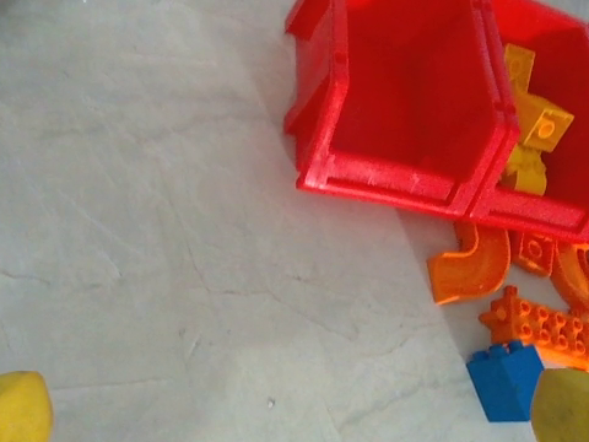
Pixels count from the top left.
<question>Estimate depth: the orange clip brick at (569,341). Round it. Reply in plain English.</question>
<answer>The z-distance from the camera to the orange clip brick at (569,341) is 13 inches.</answer>
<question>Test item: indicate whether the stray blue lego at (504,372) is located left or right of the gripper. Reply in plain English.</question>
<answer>With respect to the fingers, the stray blue lego at (504,372) is located on the right.</answer>
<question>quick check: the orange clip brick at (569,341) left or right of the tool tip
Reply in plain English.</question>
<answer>The orange clip brick at (569,341) is positioned to the gripper's right.</answer>
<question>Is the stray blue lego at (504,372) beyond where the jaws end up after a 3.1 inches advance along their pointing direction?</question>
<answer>yes</answer>
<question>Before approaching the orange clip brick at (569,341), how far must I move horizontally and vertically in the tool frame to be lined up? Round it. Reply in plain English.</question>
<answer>Aligning the claw with the orange clip brick at (569,341) in the end effector's frame takes 8 inches right and 6 inches down.</answer>
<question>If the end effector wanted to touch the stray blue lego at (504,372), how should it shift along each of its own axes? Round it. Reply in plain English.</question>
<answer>The TCP reaches the stray blue lego at (504,372) after a tool-frame translation of 5 inches right, 5 inches down and 6 inches forward.</answer>
